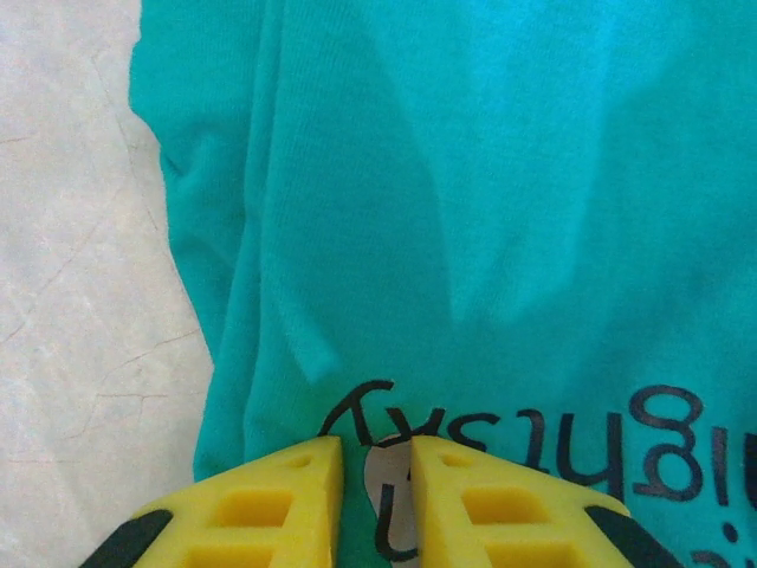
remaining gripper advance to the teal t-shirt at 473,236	12 millimetres
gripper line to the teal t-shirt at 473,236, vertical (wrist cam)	up 43 millimetres
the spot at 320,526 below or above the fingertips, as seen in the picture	below
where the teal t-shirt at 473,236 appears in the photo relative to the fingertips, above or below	above
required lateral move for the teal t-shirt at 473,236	right
